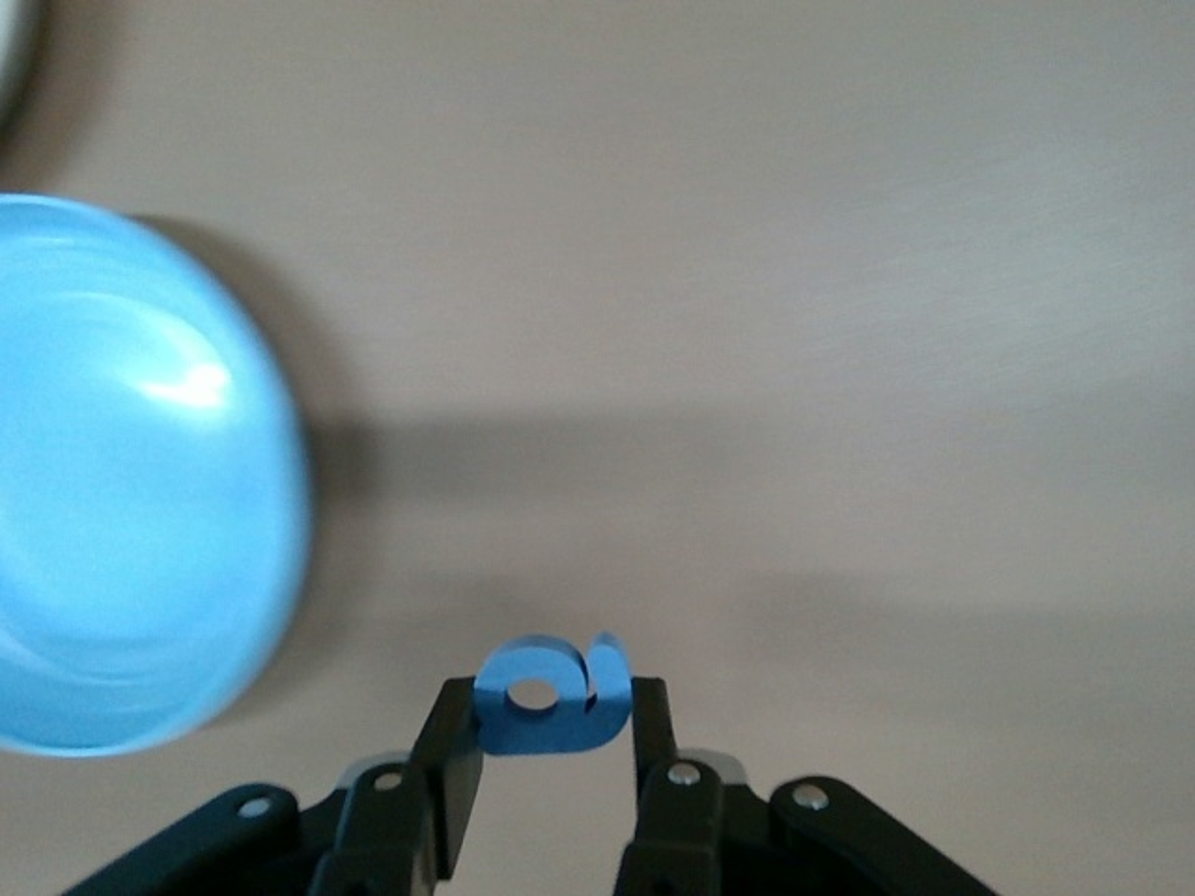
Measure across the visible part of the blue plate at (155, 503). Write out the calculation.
Physical span ≈ 17.4 cm
Opposite edges: (154, 234), (154, 743)
Span in the image = 743 - 234 = 509 px
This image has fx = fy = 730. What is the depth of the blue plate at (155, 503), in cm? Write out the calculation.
Depth = focal length × physical span / span in the image = 730 × 17.4 / 509 = 25.0 cm
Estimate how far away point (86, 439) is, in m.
0.27
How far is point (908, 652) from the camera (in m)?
0.23
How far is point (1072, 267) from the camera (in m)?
0.21
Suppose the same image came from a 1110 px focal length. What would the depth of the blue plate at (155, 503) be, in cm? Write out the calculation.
Depth = focal length × physical span / span in the image = 1110 × 17.4 / 509 = 37.9 cm
